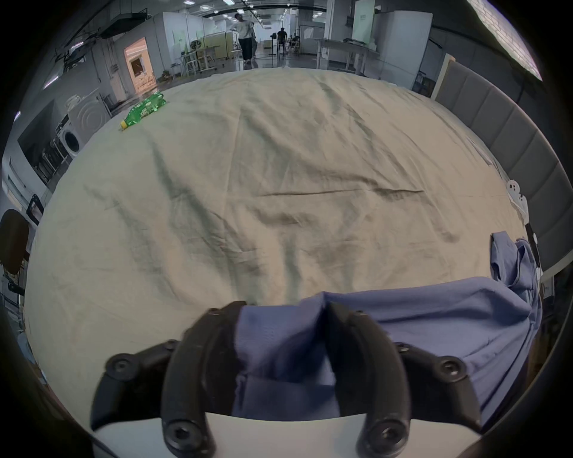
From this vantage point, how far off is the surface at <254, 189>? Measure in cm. 15.4 cm
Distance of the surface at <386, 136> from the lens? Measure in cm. 22.1 cm
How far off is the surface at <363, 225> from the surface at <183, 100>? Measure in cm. 54.7 cm
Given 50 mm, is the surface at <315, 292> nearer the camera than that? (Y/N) N
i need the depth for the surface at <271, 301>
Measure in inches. 4.3 in
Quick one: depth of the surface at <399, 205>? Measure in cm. 15.3 cm
